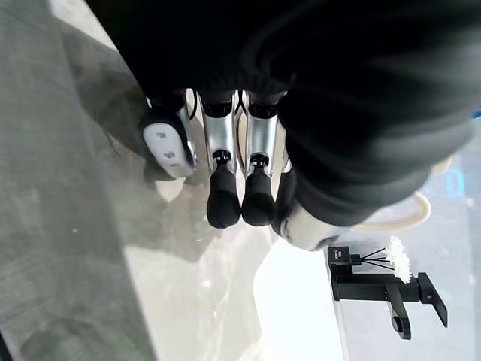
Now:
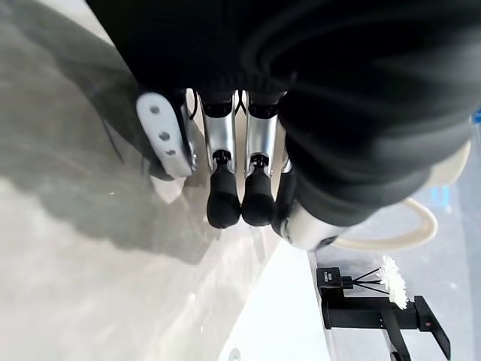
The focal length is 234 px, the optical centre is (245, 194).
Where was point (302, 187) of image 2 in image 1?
on the gripper
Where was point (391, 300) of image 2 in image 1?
[395, 275]
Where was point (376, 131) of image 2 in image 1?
on the gripper
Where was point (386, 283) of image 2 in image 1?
[391, 259]
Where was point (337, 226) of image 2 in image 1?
on the gripper
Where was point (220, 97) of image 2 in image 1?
on the gripper
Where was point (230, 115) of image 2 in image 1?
on the gripper
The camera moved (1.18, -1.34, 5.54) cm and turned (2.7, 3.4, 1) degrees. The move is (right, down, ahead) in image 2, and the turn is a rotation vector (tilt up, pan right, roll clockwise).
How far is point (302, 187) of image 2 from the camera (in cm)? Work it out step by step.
Match in image 1: it moves with the camera, so can't triangulate
Estimated depth ~ 7.9 cm
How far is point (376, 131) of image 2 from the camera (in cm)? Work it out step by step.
Match in image 1: it moves with the camera, so can't triangulate
Estimated depth ~ 5.1 cm
